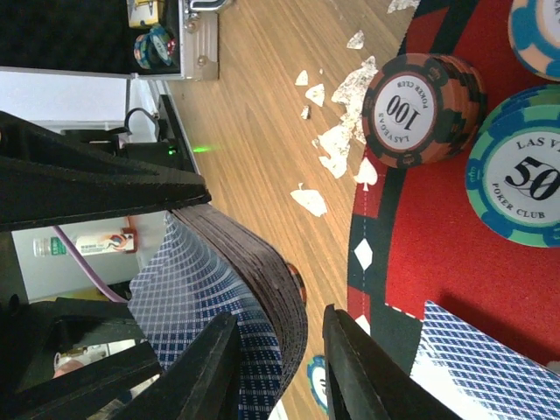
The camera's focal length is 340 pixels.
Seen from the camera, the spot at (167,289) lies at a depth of 0.125 metres.
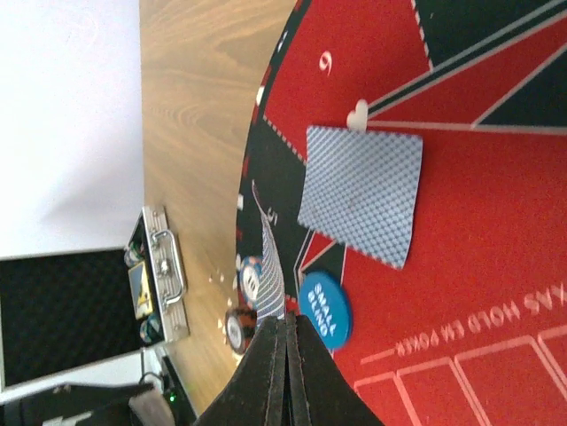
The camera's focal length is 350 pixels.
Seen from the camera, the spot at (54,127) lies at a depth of 0.594 metres.
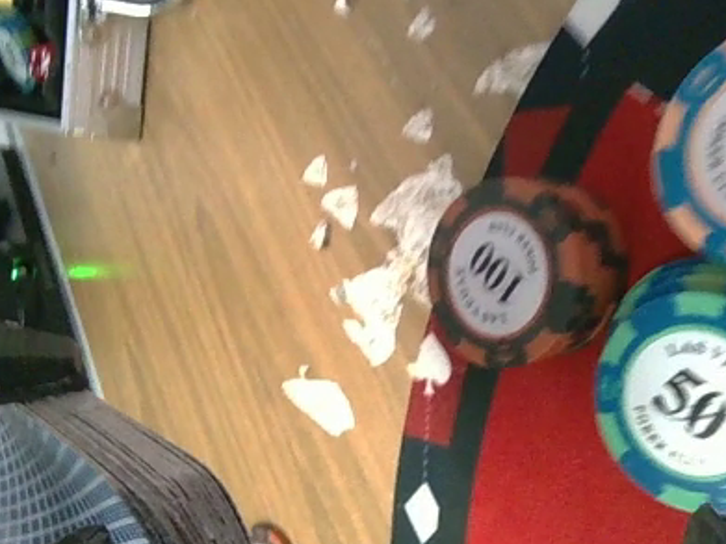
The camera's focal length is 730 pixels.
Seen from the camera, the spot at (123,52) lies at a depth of 0.315 metres.
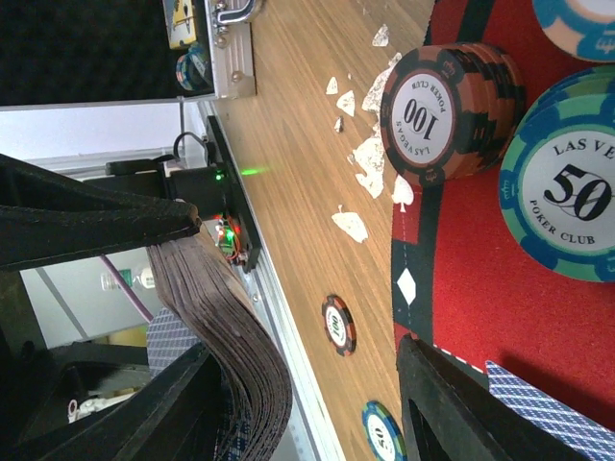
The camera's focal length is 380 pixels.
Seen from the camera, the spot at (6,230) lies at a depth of 0.085 metres.
